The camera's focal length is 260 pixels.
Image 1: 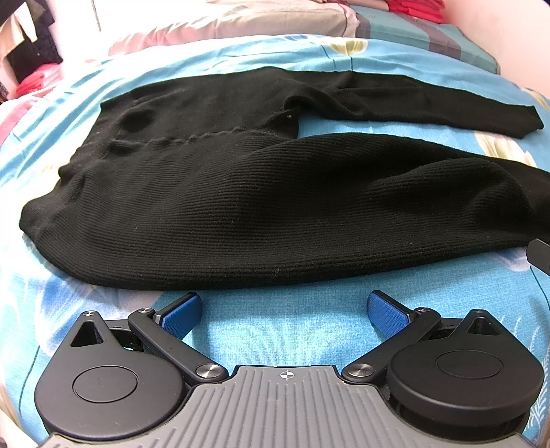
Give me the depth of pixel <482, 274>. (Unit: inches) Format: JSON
{"result_in": 5.6}
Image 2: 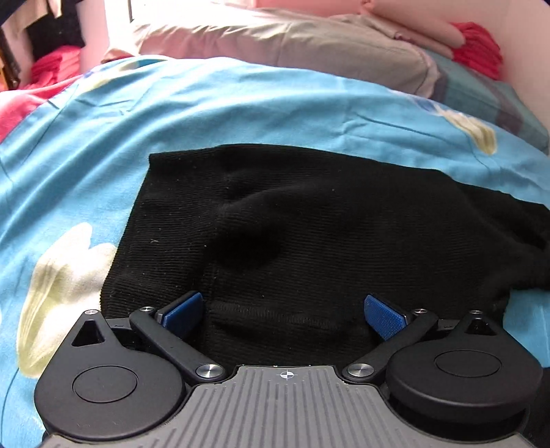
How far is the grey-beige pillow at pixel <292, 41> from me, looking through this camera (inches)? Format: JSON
{"result_in": 22.6}
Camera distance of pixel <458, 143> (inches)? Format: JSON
{"result_in": 10.2}
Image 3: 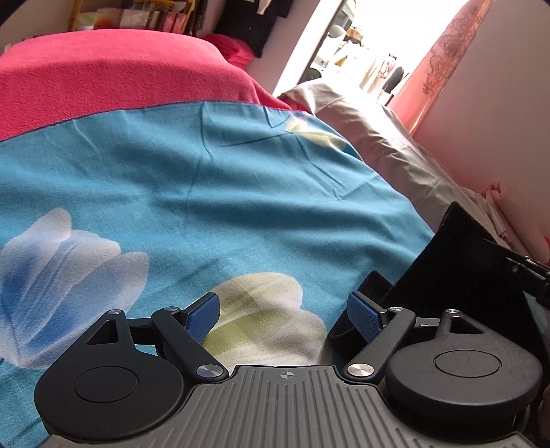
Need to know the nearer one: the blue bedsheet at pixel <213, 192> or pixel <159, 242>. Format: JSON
{"result": "pixel <159, 242>"}
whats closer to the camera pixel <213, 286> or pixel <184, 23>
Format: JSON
{"result": "pixel <213, 286>"}
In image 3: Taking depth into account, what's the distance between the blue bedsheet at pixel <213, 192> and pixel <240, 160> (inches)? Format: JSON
{"result_in": 2.5}
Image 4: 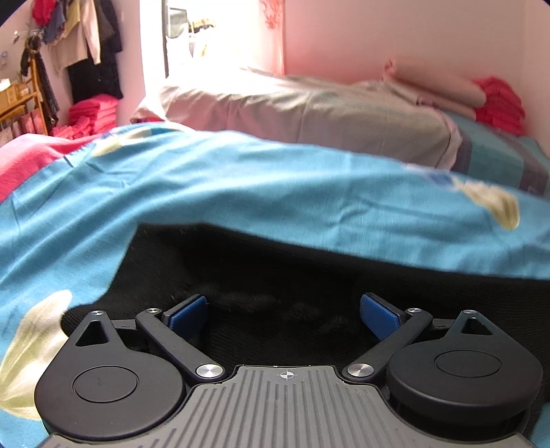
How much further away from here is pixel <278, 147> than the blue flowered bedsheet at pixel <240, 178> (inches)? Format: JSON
{"result_in": 2.6}
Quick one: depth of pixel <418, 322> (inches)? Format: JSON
{"result_in": 3.4}
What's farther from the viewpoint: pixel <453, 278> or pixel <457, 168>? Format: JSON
{"result": "pixel <457, 168>"}
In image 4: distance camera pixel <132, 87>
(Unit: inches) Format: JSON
{"result_in": 52.7}
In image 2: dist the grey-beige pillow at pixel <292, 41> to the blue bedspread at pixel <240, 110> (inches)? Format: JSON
{"result_in": 21.4}
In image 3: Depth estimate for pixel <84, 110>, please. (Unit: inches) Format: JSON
{"result_in": 6.8}
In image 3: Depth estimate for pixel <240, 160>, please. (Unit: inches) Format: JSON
{"result_in": 10.9}
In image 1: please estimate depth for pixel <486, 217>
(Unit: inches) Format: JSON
{"result_in": 5.9}
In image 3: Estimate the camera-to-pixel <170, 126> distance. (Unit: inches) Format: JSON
{"result_in": 9.5}
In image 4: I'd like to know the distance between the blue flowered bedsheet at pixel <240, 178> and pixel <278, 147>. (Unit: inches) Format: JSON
{"result_in": 3.7}
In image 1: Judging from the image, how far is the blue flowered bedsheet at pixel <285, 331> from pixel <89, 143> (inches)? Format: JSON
{"result_in": 12.4}
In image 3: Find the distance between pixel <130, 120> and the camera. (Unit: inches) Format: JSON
{"result_in": 8.1}
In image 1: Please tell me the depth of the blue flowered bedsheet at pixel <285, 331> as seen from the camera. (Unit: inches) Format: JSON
{"result_in": 5.3}
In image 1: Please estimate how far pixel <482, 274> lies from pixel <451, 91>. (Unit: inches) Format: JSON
{"result_in": 11.9}
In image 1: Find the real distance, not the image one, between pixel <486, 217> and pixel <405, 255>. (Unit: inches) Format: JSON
{"result_in": 3.3}
